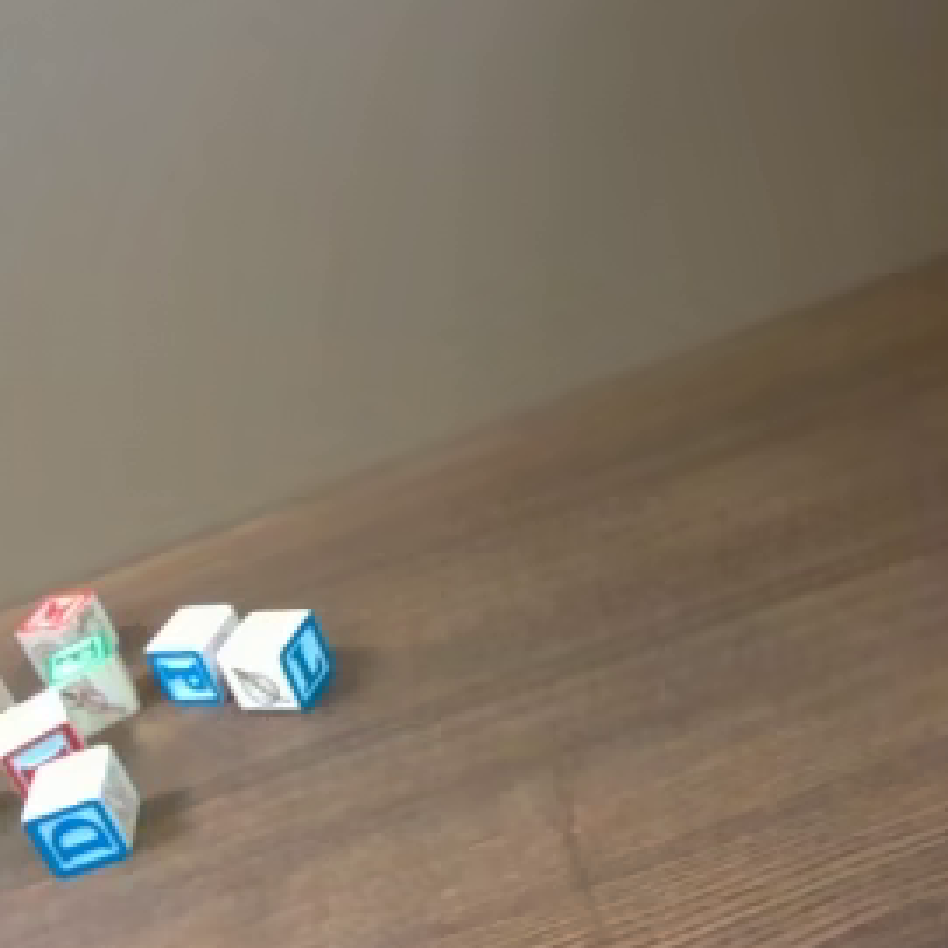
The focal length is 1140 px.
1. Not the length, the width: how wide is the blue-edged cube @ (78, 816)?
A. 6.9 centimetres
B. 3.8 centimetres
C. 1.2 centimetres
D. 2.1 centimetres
B
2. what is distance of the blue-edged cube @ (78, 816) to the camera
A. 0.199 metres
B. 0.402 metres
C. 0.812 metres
B
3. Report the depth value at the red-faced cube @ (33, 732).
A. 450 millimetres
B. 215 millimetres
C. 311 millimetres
A
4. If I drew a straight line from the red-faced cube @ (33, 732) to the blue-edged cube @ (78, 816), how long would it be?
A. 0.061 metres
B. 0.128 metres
A
